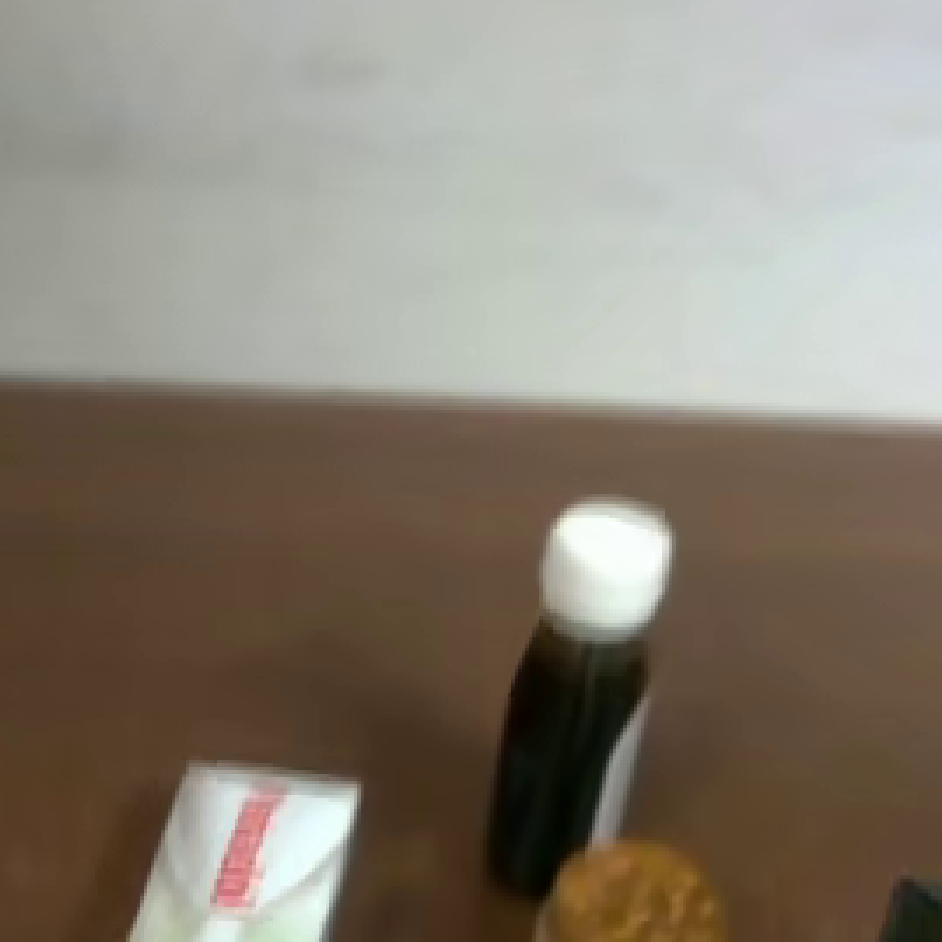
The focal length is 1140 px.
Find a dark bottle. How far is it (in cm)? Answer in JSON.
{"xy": [583, 677], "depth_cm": 29.4}
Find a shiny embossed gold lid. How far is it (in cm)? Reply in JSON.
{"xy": [635, 915], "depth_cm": 26.4}
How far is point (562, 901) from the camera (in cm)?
27.1
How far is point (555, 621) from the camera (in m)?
0.293
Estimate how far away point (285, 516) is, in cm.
52.5
